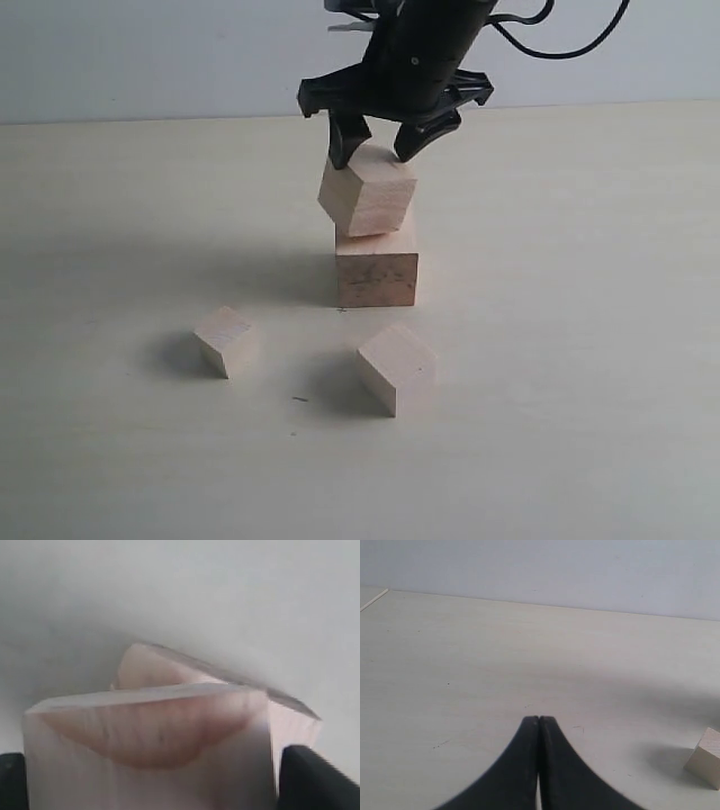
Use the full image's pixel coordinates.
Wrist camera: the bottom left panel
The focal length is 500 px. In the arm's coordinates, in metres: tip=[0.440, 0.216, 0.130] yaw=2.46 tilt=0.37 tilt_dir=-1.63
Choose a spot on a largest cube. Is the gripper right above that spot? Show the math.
Largest cube: at (151, 805)
Going straight down, the gripper lands at: (151, 788)
Offset right in the image ~ 0.002 m
Offset up in the image ~ -0.001 m
Image right, in the arm's axes = (cos(yaw), sin(yaw)) = (cos(2.46), sin(2.46)) = (-0.777, 0.630)
Image up, in the arm's axes = (-sin(yaw), cos(yaw)) = (-0.630, -0.777)
Move = offset right * image right + offset up * image up = 0.002 * (-0.777, 0.630) + (-0.001) * (-0.630, -0.777) = (-0.001, 0.002) m
Target = tip + move = (0.440, 0.216) + (-0.001, 0.002) = (0.439, 0.218) m
Distance to move = sqrt((-0.001)**2 + 0.002**2) = 0.002 m
Lined up (within 0.02 m)? 0.002 < 0.02, so yes
